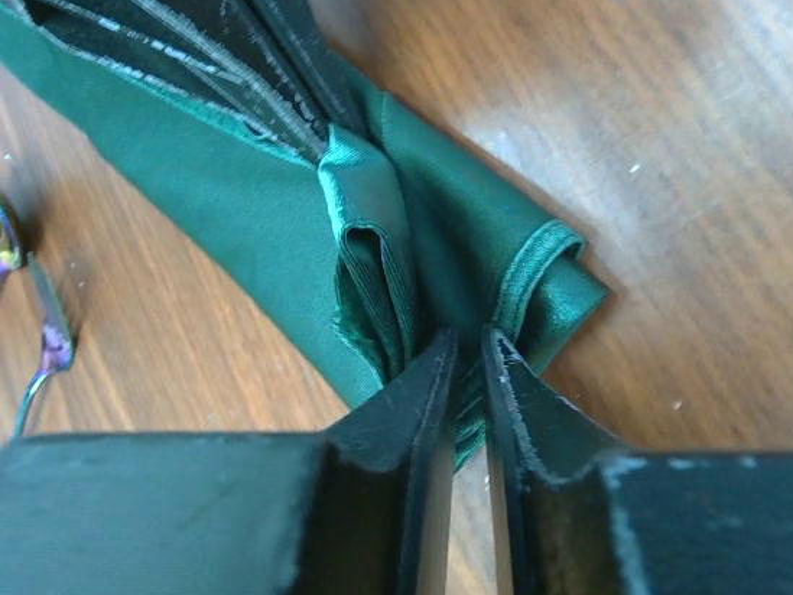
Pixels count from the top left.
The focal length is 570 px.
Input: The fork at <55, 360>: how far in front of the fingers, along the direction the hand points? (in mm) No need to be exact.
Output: 50 millimetres.
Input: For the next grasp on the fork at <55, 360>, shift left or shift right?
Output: Left.
